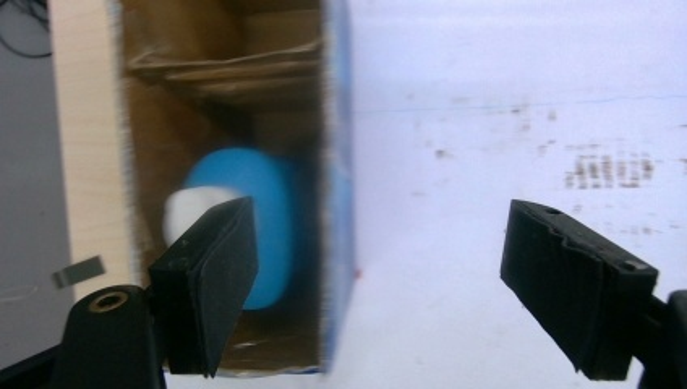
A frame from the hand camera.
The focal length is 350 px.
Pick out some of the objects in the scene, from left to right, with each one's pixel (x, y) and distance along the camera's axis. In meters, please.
- cardboard box: [198, 78]; 0.199 m
- blue and white object: [219, 177]; 0.167 m

